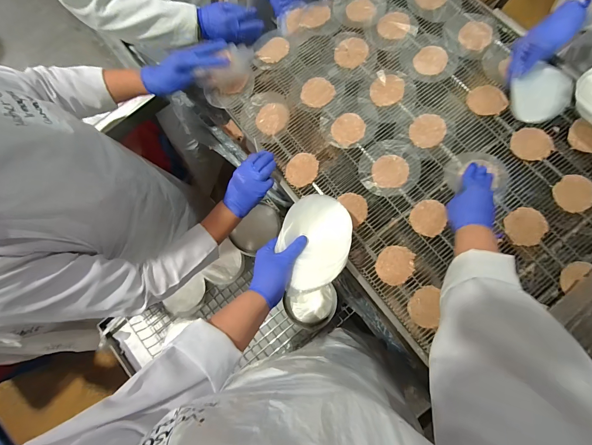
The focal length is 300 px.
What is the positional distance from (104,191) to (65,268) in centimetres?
14.7

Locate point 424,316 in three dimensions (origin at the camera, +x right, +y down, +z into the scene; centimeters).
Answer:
(23.4, 17.1, 55.4)

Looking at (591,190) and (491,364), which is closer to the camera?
(491,364)

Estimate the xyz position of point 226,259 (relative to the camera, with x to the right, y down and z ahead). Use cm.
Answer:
(-19.5, 10.2, 84.5)

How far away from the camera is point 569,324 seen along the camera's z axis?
45.5 centimetres

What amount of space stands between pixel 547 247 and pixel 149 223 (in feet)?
2.721

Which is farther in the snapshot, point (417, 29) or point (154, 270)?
point (417, 29)

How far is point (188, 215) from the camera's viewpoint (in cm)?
94.0

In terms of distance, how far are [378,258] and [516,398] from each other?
32.0 centimetres

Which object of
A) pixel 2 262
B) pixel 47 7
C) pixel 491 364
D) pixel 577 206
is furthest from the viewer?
pixel 47 7

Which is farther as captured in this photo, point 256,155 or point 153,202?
point 153,202

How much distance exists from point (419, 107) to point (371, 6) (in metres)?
0.281

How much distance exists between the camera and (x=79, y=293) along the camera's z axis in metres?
0.482

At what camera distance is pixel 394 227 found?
1.984ft

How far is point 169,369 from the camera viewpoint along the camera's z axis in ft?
1.201

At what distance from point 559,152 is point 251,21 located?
740 mm

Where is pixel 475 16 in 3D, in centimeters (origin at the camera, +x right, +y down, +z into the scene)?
(40.9, -46.8, 67.7)

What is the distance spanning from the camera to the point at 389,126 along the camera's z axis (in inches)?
25.50

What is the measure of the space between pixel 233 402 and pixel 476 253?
385 mm

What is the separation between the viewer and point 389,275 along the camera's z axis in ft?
1.909

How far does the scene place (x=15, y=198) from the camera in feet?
1.342

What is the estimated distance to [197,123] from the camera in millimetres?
861

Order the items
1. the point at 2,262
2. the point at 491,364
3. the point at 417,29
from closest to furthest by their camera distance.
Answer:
the point at 491,364
the point at 2,262
the point at 417,29
